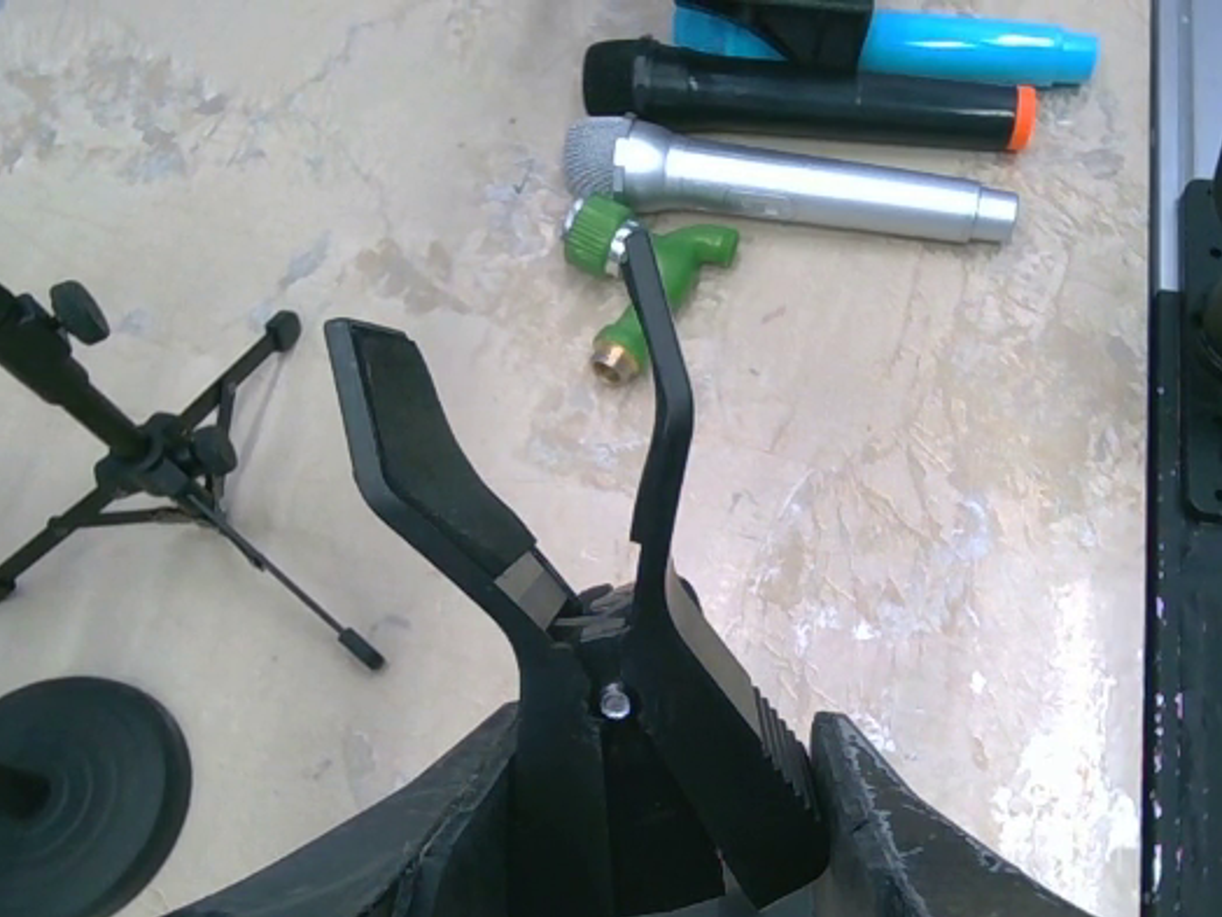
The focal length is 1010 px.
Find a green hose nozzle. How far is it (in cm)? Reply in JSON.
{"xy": [693, 246], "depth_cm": 50.9}
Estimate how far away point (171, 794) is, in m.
0.42
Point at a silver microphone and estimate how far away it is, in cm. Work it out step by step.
Pixel: (633, 162)
Endpoints: (564, 151), (1011, 234)
Apparent size = sqrt((1011 - 564)^2 + (234 - 151)^2) = 455 px
Real size ≈ 23.3 cm
Depth = focal length * real size / apparent size = 1010 * 23.3 / 455 = 51.7 cm
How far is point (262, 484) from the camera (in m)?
0.48
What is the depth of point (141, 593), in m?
0.46
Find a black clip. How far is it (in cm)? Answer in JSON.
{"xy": [658, 759], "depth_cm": 11.5}
